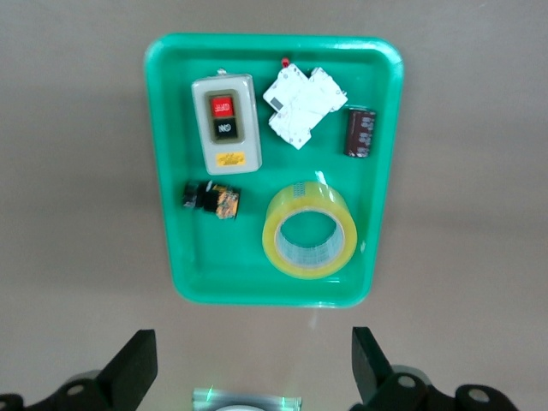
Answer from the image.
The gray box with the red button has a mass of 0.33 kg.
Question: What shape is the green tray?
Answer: It is roughly a square with rounded corners.

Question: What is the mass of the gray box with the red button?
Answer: The gray box with the red button has a mass of 0.33 kg.

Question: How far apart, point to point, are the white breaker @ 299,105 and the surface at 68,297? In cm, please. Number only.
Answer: 44.0

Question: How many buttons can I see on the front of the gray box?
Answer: Two buttons

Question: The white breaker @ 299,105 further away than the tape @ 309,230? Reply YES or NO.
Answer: NO.

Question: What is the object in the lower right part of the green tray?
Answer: Tape

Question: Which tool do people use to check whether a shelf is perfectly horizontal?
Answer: A spirit level

